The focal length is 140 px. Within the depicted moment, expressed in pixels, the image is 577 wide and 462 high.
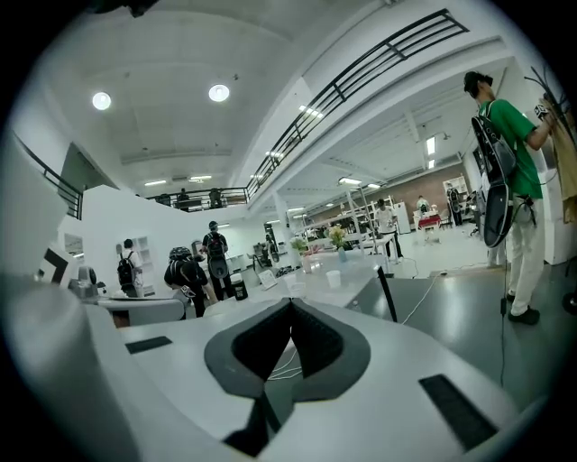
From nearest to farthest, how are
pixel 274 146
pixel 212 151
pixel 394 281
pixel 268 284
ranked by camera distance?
pixel 268 284
pixel 394 281
pixel 274 146
pixel 212 151

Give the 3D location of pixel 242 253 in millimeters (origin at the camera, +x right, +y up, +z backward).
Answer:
(-2064, -861, -5477)

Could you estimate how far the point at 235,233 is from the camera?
17.895 ft

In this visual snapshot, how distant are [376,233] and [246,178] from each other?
17.565 ft

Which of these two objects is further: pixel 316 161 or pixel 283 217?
pixel 283 217

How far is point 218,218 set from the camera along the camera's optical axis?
4789 millimetres

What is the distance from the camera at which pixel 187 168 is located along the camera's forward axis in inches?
181.27

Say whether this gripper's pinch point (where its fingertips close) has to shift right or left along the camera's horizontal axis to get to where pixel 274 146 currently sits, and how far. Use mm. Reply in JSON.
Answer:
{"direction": "left", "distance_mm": 514}

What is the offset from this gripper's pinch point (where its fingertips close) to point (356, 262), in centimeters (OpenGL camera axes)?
(48.4, -16.6, -83.6)

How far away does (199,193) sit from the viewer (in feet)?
15.26

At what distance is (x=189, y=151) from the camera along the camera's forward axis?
3982mm

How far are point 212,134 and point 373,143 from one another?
195.74 inches

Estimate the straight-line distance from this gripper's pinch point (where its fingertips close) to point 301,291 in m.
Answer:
0.50

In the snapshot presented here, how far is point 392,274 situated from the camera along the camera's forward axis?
1.98 meters

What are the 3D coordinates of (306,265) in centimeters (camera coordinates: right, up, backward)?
(11.2, -25.2, -101.2)

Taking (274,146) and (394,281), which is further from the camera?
(274,146)

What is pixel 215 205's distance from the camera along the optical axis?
16.195ft

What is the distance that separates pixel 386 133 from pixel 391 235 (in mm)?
2251

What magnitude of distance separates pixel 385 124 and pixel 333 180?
251.8 cm

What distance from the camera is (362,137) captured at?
7.384ft

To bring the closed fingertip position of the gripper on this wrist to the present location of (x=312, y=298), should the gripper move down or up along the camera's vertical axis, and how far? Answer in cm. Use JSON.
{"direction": "down", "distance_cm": 25.4}

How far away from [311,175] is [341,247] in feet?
10.52

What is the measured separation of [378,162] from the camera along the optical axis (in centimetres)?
352.5

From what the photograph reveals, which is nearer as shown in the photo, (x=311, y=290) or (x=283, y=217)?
(x=311, y=290)

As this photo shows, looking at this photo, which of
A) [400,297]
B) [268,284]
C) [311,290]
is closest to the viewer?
[311,290]

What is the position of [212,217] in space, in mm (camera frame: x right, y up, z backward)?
(-2976, 581, -4623)

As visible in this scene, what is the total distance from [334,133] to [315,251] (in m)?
3.16
